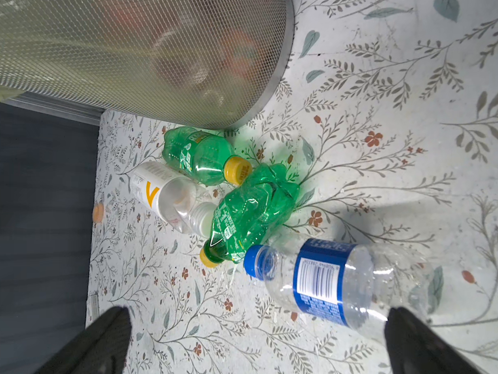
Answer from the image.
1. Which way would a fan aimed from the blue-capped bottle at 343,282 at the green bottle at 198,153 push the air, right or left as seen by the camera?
left
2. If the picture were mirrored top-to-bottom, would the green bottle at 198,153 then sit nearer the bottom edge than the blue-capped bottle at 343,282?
yes
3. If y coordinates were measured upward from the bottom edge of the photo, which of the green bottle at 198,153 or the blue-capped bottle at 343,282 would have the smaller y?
the blue-capped bottle
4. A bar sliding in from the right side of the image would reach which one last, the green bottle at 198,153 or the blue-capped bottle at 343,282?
the green bottle
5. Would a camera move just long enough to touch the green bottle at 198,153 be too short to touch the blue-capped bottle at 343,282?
no
